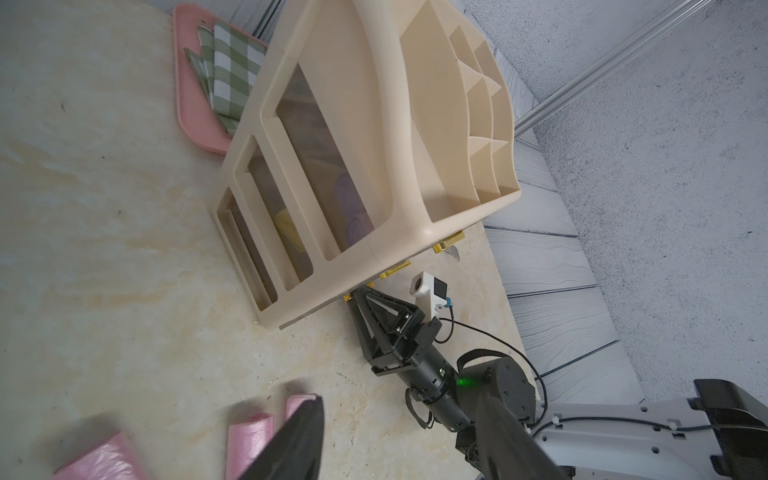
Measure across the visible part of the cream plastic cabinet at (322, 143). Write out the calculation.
Actual span ≈ 31.7 cm
Edge pixels: (211, 204), (492, 52)
Apparent span = sqrt((492 - 211)^2 + (204 - 52)^2) = 319 px
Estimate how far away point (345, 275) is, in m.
0.176
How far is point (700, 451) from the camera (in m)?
0.223
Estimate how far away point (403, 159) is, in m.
0.126
